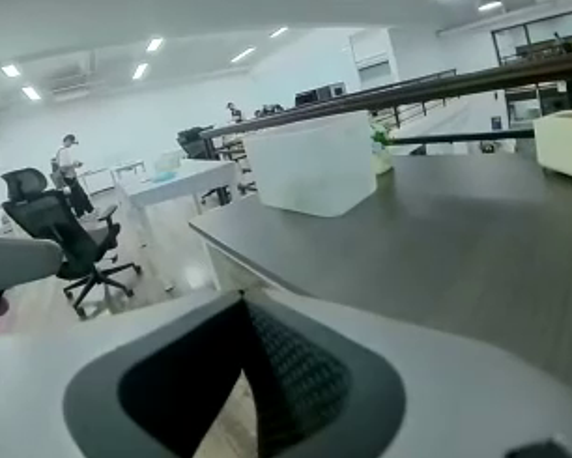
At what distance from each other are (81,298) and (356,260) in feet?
6.71

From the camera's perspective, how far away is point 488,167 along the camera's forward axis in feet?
2.29

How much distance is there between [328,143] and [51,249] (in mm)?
592

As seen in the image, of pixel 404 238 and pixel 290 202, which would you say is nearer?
pixel 404 238

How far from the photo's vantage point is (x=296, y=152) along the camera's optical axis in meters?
0.68

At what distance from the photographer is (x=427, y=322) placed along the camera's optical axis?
0.35 metres

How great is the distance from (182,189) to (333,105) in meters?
1.11

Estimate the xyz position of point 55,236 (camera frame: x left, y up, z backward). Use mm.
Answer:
(1434, -131, -1485)

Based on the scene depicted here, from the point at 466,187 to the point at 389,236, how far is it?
270 millimetres

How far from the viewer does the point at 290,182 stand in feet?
2.47

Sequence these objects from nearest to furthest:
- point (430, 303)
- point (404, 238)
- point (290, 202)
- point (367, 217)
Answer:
point (430, 303)
point (404, 238)
point (367, 217)
point (290, 202)

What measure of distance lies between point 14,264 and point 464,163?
968mm

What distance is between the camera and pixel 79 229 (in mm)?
1531

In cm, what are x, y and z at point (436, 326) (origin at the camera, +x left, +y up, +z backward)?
(-18.1, -12.4, -33.8)

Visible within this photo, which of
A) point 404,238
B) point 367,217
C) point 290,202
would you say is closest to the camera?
point 404,238

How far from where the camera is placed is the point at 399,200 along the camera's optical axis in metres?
0.69

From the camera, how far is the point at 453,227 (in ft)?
1.69

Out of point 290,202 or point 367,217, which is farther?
point 290,202

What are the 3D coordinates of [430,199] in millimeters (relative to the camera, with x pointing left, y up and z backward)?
(-344, 57, -648)

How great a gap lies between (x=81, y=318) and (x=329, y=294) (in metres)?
1.96

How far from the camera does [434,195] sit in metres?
0.66

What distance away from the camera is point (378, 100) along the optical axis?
111.8cm
